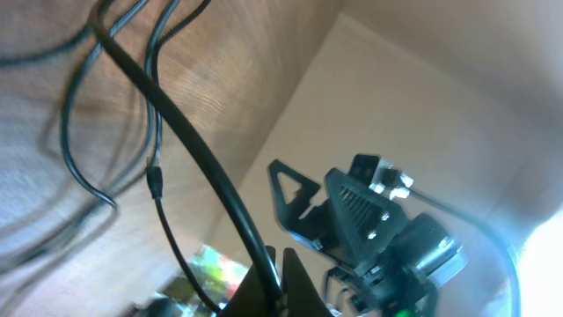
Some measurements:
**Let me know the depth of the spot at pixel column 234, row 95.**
361 mm

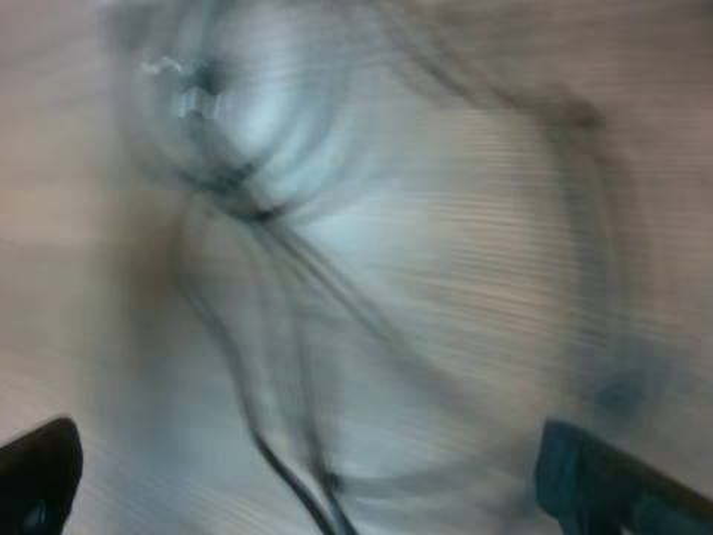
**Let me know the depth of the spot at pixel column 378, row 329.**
219 mm

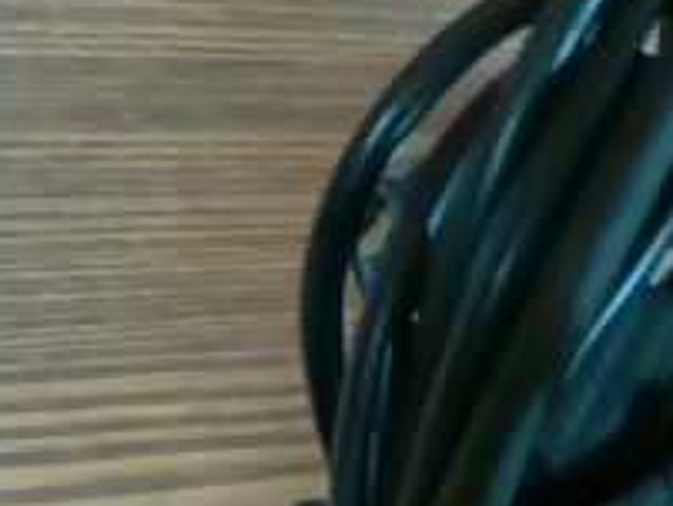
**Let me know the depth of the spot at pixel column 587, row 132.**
80 mm

